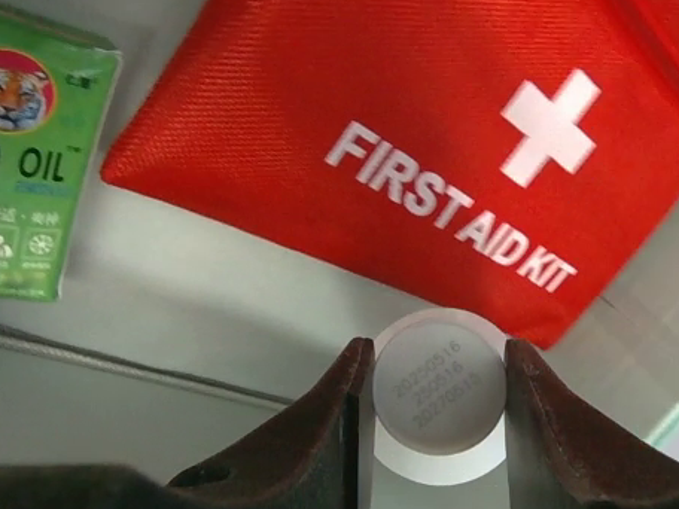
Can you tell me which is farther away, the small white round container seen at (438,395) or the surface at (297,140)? surface at (297,140)
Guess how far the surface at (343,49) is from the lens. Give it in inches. 5.9
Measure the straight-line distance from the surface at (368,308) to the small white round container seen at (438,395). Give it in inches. 4.2
